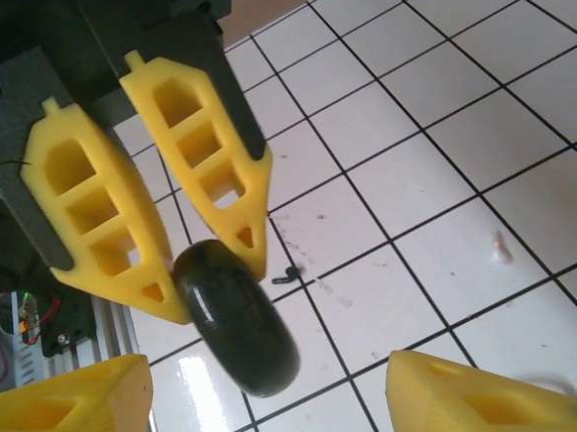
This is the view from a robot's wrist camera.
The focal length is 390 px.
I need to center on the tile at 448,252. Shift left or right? Right
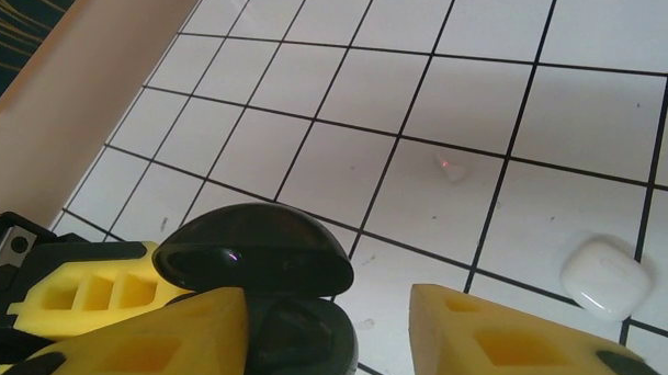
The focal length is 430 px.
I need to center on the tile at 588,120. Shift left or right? Right
